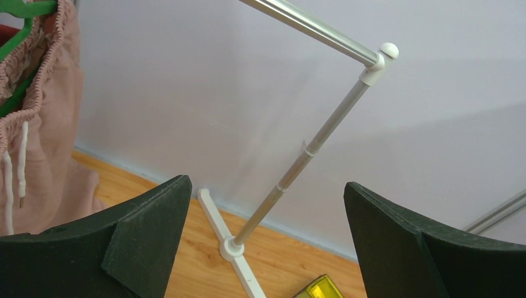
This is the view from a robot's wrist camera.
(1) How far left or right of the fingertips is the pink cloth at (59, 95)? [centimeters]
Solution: 24.8 centimeters to the left.
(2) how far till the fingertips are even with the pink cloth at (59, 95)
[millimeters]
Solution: 164 millimeters.
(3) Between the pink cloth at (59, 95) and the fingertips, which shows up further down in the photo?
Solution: The fingertips.
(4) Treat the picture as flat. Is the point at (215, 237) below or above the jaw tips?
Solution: Below.
